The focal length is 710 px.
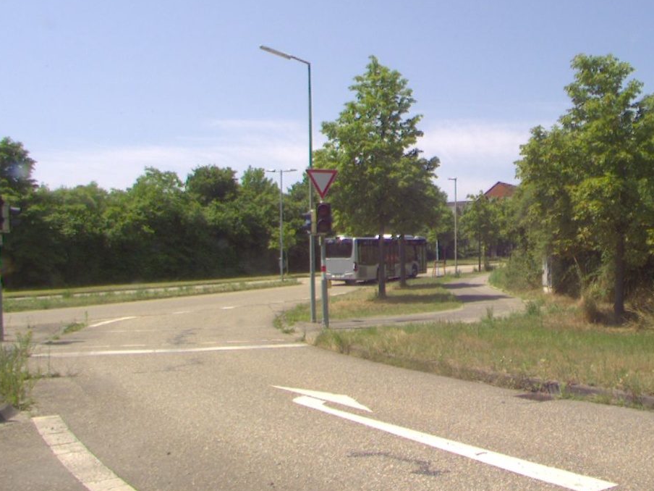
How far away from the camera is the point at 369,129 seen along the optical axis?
27276mm

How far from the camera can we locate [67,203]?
63.9 m

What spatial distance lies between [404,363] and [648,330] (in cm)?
678

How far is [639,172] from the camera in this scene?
16.6 meters

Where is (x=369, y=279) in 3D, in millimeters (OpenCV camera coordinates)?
(2721, 2045, 45207)

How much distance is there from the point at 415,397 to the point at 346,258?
116 ft

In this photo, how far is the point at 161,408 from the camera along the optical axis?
8097 millimetres

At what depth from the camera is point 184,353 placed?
14055mm

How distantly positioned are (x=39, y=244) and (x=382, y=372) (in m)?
55.1

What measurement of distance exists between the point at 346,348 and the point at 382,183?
45.3ft

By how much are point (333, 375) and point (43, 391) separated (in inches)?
145

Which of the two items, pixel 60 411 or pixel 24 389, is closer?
pixel 60 411

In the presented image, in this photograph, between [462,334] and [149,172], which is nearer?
[462,334]

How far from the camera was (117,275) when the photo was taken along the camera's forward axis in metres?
64.0

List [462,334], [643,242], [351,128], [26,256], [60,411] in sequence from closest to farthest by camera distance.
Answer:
[60,411] < [462,334] < [643,242] < [351,128] < [26,256]

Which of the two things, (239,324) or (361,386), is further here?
(239,324)

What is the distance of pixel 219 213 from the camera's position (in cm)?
7385

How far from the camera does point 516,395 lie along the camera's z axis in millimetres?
8486

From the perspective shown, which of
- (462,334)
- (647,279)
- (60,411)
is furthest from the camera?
(647,279)

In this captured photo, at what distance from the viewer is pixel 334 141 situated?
28557 mm

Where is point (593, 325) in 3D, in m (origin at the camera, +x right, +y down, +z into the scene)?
(6.45, 1.86, 16.41)

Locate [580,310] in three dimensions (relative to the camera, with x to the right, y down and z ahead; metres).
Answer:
(6.46, 1.57, 17.33)

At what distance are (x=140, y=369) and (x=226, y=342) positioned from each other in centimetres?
442
